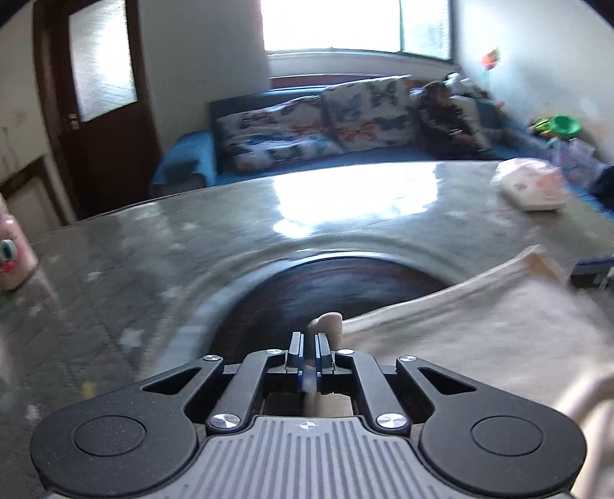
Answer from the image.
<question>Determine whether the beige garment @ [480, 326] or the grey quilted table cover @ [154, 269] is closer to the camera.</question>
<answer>The beige garment, by the look of it.</answer>
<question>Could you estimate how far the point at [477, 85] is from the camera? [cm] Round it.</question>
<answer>The camera is 201 centimetres from the point at [477, 85].</answer>
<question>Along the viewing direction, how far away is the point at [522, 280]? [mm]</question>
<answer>It's roughly 216 millimetres from the lens.</answer>
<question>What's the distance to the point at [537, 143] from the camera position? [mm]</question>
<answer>Roughly 1470 millimetres.</answer>
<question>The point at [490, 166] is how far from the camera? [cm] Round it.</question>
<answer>Estimated at 47 centimetres.</answer>
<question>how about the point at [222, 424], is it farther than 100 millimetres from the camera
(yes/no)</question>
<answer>No</answer>
